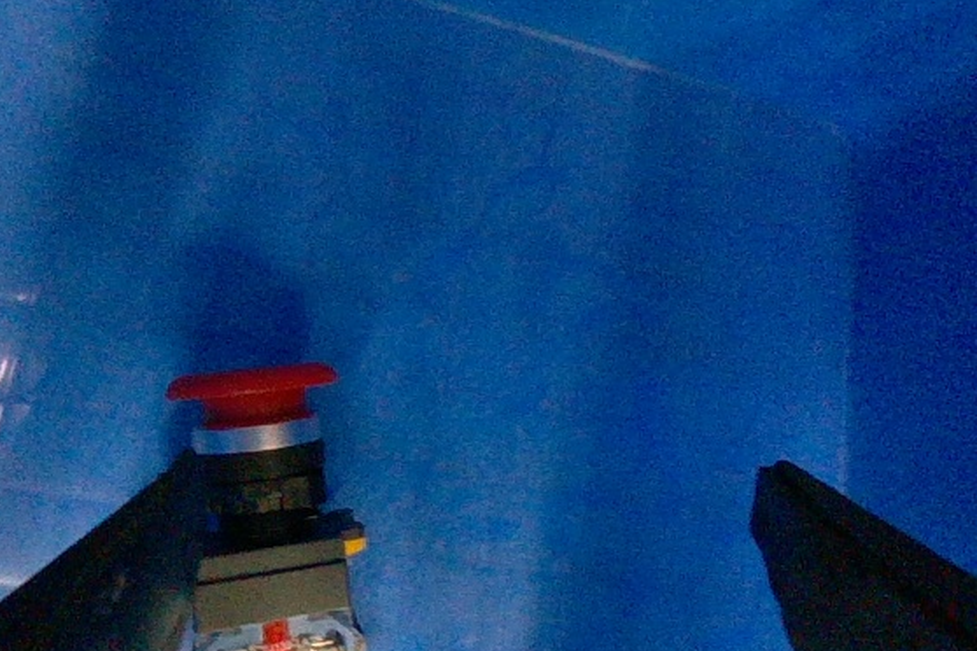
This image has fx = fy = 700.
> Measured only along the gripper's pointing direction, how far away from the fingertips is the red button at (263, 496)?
1.5in
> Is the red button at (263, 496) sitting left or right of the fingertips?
Left
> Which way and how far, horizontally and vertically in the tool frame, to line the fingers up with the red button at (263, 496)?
Left: 1.6in and down: 1.5in
